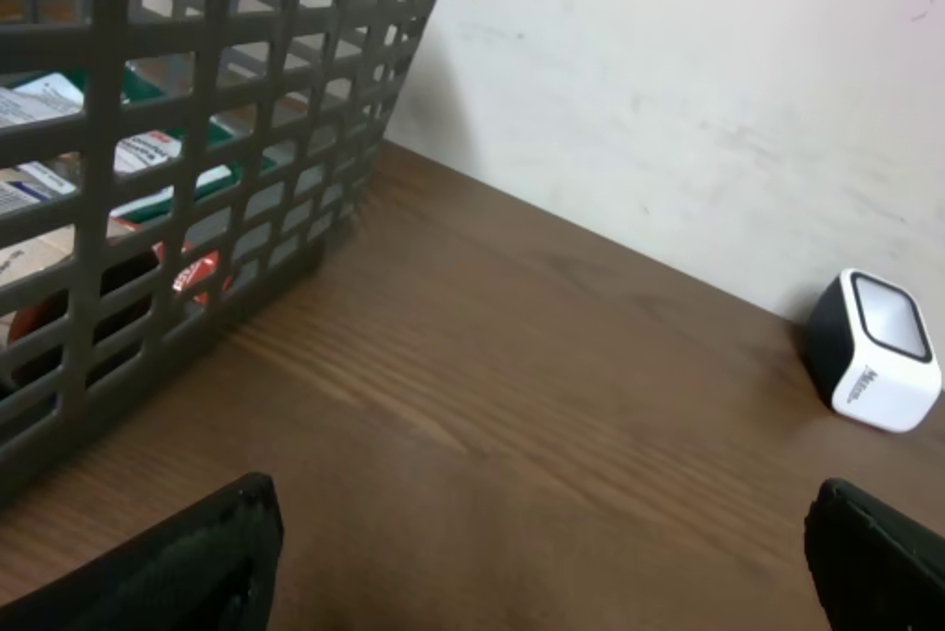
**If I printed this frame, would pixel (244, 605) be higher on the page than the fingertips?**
no

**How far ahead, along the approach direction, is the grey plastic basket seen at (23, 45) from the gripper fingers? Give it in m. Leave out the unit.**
0.061

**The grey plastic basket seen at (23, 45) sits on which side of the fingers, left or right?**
left

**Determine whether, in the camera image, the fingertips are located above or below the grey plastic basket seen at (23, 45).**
below

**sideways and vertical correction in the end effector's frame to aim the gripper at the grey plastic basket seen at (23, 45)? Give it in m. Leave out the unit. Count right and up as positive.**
[-0.107, 0.065]

